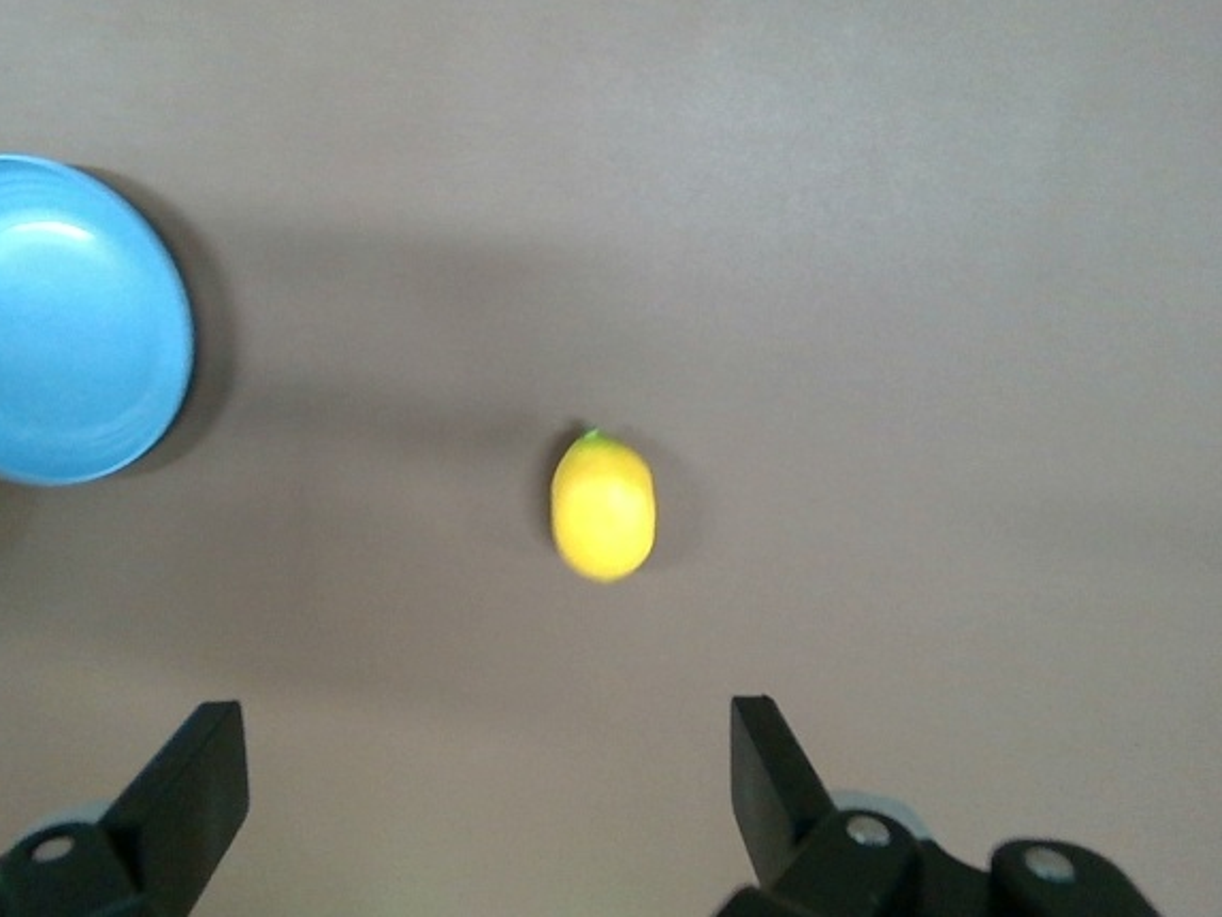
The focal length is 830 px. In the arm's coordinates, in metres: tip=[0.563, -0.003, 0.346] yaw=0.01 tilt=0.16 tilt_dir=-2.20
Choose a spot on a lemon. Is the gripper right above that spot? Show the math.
Lemon: pixel (602, 506)
Going straight down, the gripper lands at: (576, 368)
Gap right in the picture: about 0.017 m
Gap up in the picture: about -0.063 m
Picture right, in the arm's axes = (cos(yaw), sin(yaw)) = (cos(0.01), sin(0.01)) = (1.000, 0.010)
Picture up, in the arm's axes = (-sin(yaw), cos(yaw)) = (-0.010, 1.000)
Move = gap right * picture right + gap up * picture up = 0.017 * (1.000, 0.010) + (-0.063) * (-0.010, 1.000) = (0.018, -0.063) m
New position = tip + move = (0.563, -0.003) + (0.018, -0.063) = (0.581, -0.066) m
Distance to move = sqrt(0.018^2 + (-0.063)^2) = 0.066 m
Lined up (within 0.02 m)? 0.066 >= 0.02, so no
